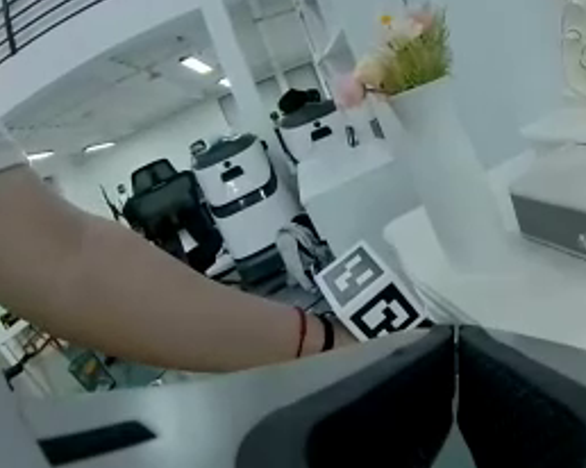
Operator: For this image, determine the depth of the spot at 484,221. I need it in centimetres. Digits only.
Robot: 36.5
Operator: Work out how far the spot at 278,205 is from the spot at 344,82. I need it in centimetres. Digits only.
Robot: 236.9
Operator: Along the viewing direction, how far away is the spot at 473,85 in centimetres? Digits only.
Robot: 80.8
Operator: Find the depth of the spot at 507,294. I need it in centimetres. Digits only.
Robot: 32.3
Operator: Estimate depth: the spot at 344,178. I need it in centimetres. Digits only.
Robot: 128.7
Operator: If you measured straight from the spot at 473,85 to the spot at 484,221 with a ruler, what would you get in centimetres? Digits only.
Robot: 65.6
